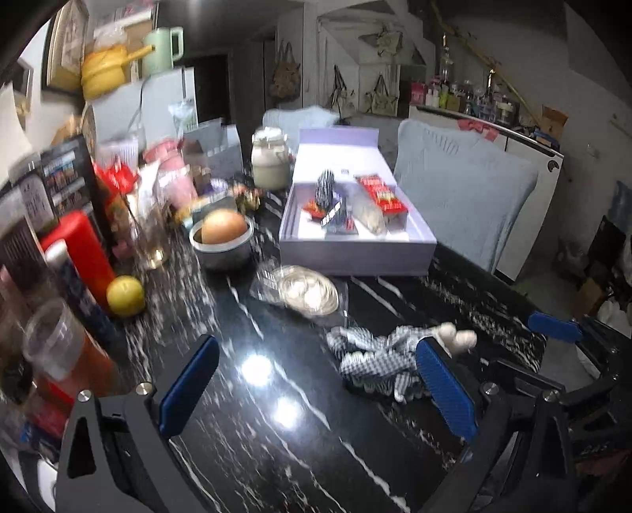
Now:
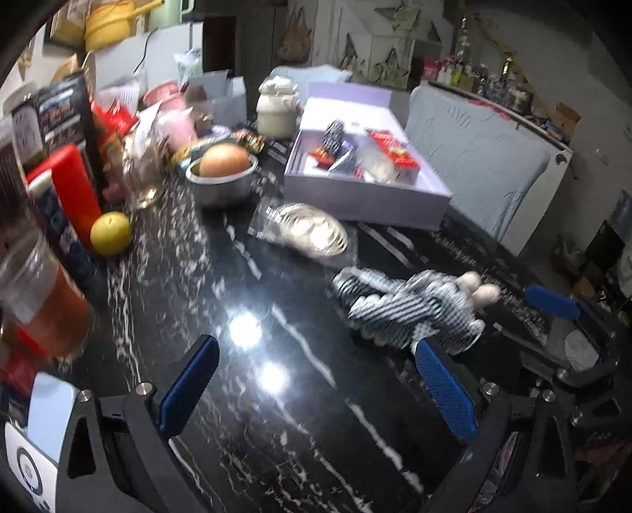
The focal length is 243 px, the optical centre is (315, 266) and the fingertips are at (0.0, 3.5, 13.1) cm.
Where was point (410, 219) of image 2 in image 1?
[399, 268]
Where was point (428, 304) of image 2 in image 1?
[406, 358]
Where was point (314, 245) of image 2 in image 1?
[309, 305]
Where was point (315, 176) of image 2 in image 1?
[307, 240]
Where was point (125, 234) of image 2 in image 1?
[140, 298]
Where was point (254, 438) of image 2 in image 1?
[264, 472]
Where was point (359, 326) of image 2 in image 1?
[349, 377]
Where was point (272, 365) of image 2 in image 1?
[276, 412]
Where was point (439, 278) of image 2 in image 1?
[416, 333]
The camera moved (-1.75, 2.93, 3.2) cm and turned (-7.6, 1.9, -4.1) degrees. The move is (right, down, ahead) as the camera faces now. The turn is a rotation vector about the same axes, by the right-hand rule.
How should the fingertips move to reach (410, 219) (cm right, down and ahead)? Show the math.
Match in image 1: (399, 268)
Lens distortion: too large to triangulate
Depth ≈ 30.7 cm
Right of the camera ≈ 12.9 cm
Down from the camera ≈ -6.4 cm
Offset = (right, down, depth) - fingertips = (12.9, -6.4, 30.7) - (0.0, 3.5, 13.1) = (12.9, -9.9, 17.6) cm
Would closing now pinch that exact spot? no
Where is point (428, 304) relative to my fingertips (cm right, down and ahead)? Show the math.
Match in image 1: (406, 358)
Lens distortion: large, but it mostly cancels out here
With the camera's turn undone = (406, 358) rotated by (7.6, -1.9, 4.1) degrees = (388, 328)
Parallax in x = 388 - 428 = -40 px
Pixels from centre = 388 - 315 = 73 px
Depth = (focal length · move right - pixels from centre · move ahead) / parallax = (243 · (-1.75) - 73 · 3.2) / (-40) = (-425.25 - 233.6) / (-40) = -658.85 / (-40) = 16.5 cm
Right of the camera ≈ 8.4 cm
Down from the camera ≈ 2.8 cm
Offset = (right, down, depth) - fingertips = (8.4, 2.8, 16.5) - (0.0, 3.5, 13.1) = (8.4, -0.7, 3.4) cm
Would closing now pinch that exact spot? no
